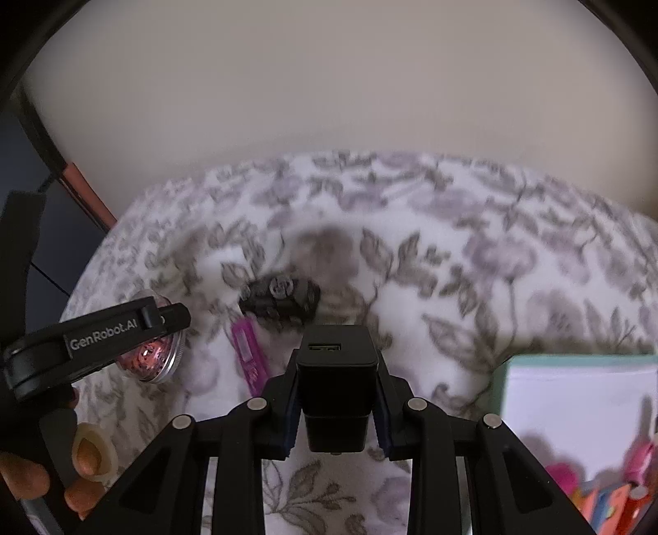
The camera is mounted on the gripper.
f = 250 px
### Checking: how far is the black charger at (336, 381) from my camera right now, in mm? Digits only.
88

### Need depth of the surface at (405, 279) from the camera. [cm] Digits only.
19.3

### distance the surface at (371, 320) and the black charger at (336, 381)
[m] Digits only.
0.100

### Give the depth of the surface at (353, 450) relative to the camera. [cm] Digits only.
10.8

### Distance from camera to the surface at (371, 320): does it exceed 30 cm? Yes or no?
No

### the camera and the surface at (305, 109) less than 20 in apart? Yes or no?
Yes

